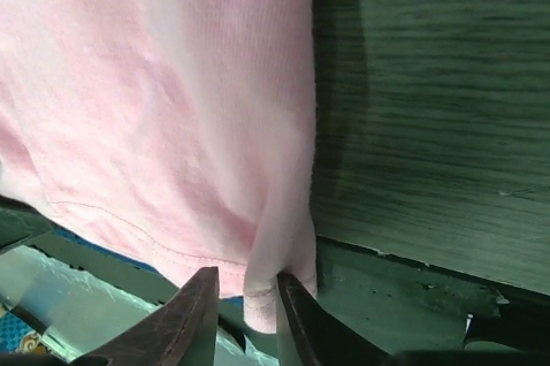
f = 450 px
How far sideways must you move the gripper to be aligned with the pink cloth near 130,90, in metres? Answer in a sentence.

I need to move sideways to line up with the pink cloth near 130,90, and the move is 0.031 metres left.

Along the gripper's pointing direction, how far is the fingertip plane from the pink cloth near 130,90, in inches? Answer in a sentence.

Depth-wise, along the approach, the pink cloth near 130,90 lies in front of the fingers by 1.0 inches.

